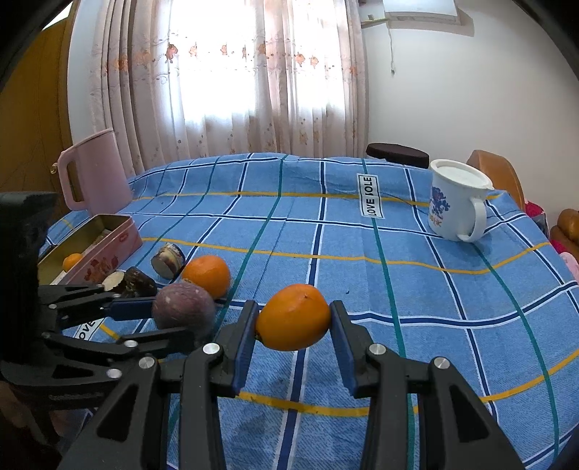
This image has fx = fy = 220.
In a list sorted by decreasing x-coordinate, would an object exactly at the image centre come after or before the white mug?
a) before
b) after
b) after

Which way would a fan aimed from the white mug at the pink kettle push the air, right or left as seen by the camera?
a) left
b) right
a) left

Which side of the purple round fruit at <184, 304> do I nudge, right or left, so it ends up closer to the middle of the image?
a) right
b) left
b) left

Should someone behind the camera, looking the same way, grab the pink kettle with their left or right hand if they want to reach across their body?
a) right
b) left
a) right

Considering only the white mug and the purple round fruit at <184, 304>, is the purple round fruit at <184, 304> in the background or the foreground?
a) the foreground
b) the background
a) the foreground

